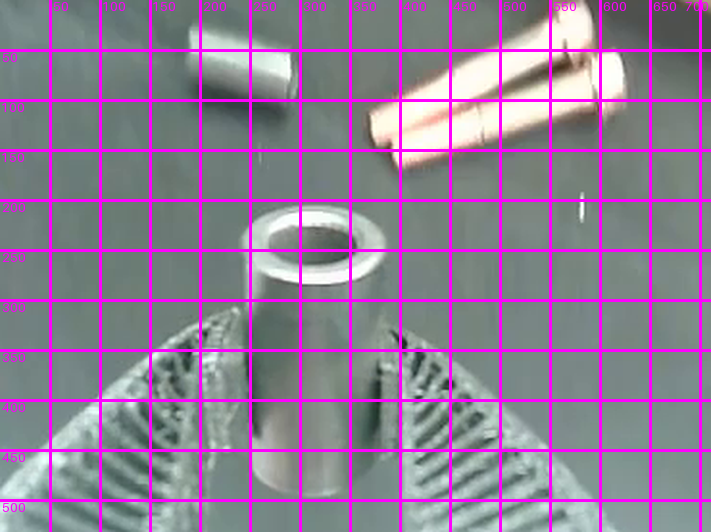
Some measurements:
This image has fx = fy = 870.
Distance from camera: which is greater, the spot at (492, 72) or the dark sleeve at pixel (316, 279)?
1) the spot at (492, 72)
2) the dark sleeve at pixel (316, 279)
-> 1)
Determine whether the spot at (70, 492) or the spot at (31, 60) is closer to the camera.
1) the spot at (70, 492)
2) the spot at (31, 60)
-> 1)
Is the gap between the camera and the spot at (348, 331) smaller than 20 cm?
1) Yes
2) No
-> 1)
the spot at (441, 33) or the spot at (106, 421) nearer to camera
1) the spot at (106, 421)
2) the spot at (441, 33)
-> 1)
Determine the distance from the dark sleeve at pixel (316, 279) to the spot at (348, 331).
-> 1.0 cm
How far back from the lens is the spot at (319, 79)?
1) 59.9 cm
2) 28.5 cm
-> 2)
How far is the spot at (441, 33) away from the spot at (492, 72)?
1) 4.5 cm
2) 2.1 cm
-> 2)
